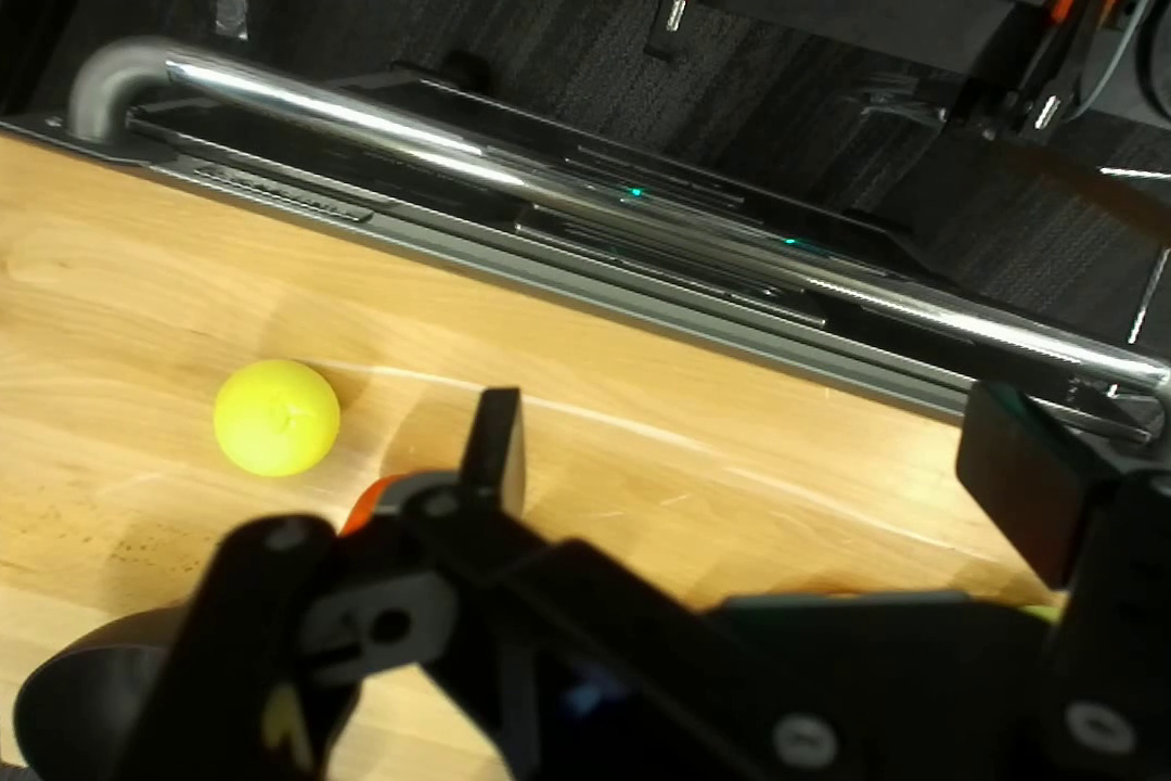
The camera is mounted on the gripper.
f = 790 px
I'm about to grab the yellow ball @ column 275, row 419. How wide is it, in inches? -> about 2.3 in
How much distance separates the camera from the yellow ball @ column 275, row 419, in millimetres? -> about 386 mm
